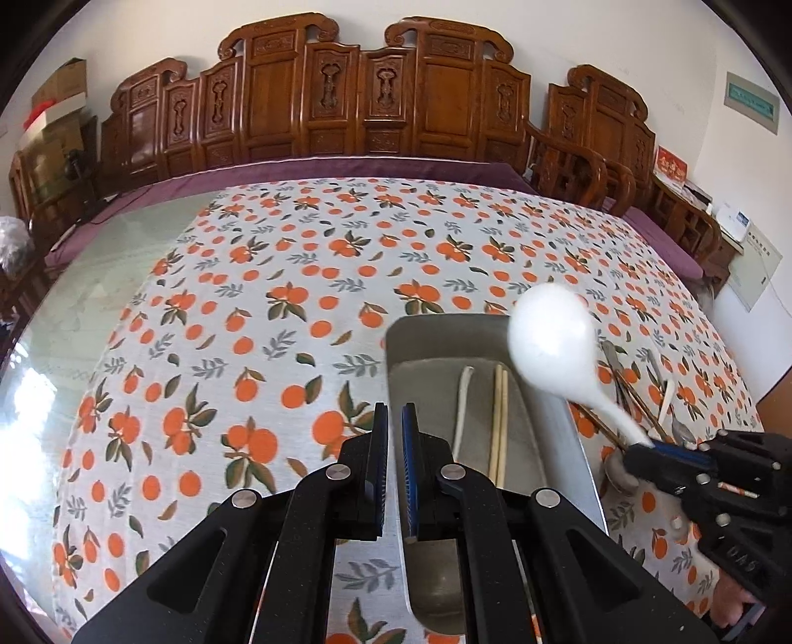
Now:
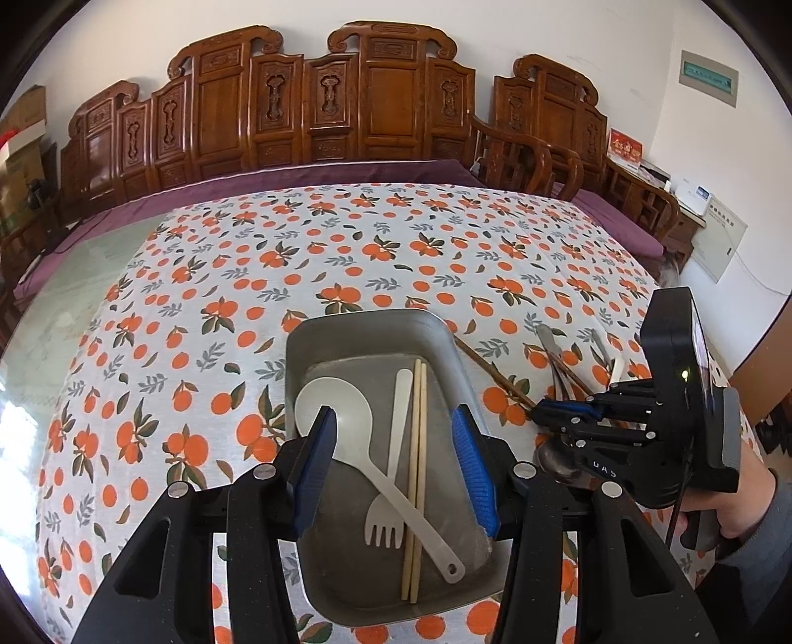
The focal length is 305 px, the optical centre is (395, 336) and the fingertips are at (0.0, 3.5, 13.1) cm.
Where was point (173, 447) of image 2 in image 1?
[234, 440]
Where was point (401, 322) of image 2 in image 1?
[489, 328]
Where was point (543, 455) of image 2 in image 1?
[610, 467]
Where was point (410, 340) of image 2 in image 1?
[494, 346]
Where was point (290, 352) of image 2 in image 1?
[388, 350]
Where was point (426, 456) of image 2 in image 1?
[506, 461]
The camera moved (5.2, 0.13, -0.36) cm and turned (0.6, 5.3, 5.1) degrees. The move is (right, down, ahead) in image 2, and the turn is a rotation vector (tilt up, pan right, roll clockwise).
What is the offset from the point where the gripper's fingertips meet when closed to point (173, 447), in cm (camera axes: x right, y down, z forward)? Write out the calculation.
Match in image 1: (234, 440)
Lens distortion: too large to triangulate
Depth ≈ 19.3 cm
Right of the camera ≈ -18.6 cm
Down from the camera ≈ 9.2 cm
From the fingertips = (right, down, depth) − fingertips = (-18.6, 9.2, 19.3) − (0.0, 3.5, 13.1) = (-18.6, 5.7, 6.2) cm
Would the fingertips close on that exact spot? no
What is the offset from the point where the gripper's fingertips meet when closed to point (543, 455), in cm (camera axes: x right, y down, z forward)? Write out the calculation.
Match in image 1: (610, 467)
Lens distortion: too large to triangulate
Depth ≈ 21.1 cm
Right of the camera ≈ 11.9 cm
Down from the camera ≈ 9.5 cm
From the fingertips = (right, down, depth) − fingertips = (11.9, 9.5, 21.1) − (0.0, 3.5, 13.1) = (11.9, 6.0, 8.0) cm
Would the fingertips close on that exact spot? no
